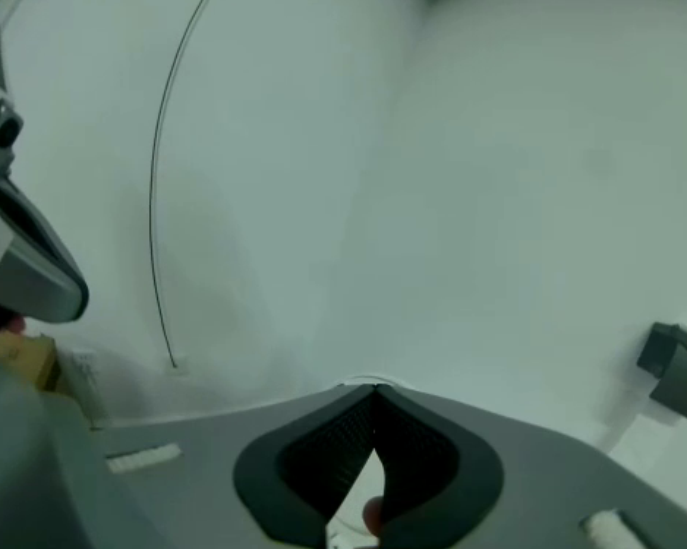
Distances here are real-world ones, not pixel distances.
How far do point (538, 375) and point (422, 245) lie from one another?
482mm

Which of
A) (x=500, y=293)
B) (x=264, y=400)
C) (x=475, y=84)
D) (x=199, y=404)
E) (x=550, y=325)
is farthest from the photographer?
(x=264, y=400)

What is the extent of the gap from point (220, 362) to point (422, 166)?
3.454 feet

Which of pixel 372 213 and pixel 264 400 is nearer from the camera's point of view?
pixel 372 213

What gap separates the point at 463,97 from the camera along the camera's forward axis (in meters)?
0.568

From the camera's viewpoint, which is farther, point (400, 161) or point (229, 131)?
point (400, 161)

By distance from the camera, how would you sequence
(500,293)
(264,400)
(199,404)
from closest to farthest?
(500,293)
(199,404)
(264,400)

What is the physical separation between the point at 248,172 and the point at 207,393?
0.869 m

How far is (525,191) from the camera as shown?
16.84 inches

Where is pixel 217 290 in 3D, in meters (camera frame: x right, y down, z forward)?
(-0.436, 0.053, 0.732)

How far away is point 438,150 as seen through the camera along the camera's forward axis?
0.636 metres

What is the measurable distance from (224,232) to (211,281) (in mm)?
172

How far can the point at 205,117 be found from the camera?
0.531 metres

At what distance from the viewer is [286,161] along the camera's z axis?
718mm

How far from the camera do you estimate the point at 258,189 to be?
70.2 centimetres

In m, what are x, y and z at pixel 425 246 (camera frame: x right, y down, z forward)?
(0.250, -0.088, 0.647)

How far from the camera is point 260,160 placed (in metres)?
0.668

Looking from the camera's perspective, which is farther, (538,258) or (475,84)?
(475,84)

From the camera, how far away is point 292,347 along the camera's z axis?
1.008 meters

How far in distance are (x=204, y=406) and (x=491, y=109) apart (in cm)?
153.7

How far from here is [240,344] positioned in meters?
0.849

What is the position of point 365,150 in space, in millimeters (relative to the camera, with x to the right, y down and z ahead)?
(81, -528, 869)

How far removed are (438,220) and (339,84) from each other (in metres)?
0.640
